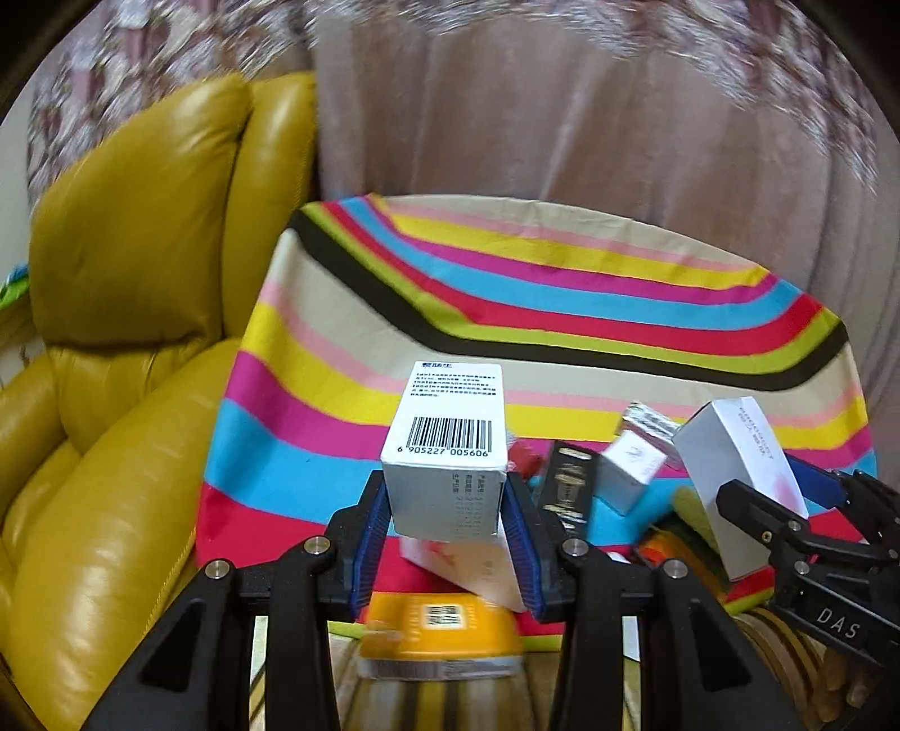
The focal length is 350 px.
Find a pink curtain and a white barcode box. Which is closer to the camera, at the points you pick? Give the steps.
Pink curtain: pixel (562, 112), depth ≈ 42.3 cm
White barcode box: pixel (448, 456), depth ≈ 10.2 cm
Depths: 10.2 < 42.3
Closer to the camera: white barcode box
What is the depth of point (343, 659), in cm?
13.6
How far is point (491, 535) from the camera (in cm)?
11.7
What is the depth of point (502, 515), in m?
0.107
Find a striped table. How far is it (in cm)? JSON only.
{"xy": [562, 292], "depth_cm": 53.8}
